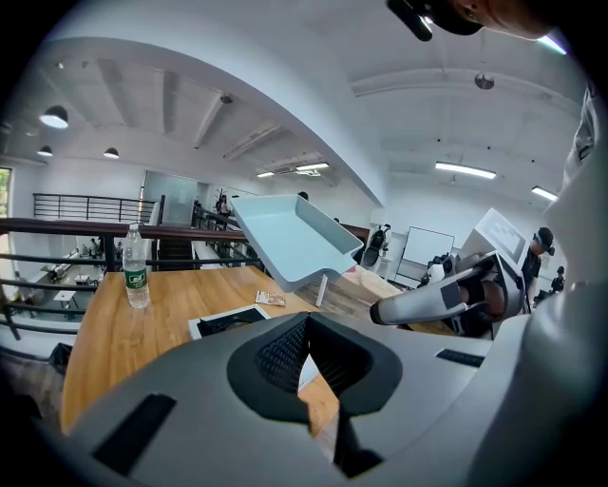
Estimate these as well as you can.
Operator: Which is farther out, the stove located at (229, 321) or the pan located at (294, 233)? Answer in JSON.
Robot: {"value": "stove"}
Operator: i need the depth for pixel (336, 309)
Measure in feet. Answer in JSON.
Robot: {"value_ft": 6.6}
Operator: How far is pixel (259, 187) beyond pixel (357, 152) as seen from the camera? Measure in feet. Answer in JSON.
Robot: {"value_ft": 13.4}
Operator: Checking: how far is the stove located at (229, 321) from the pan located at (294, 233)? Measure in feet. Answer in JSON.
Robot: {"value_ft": 1.2}
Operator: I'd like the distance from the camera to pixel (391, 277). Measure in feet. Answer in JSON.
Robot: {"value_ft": 11.7}
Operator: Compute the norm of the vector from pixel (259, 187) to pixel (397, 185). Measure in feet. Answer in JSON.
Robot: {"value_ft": 17.8}
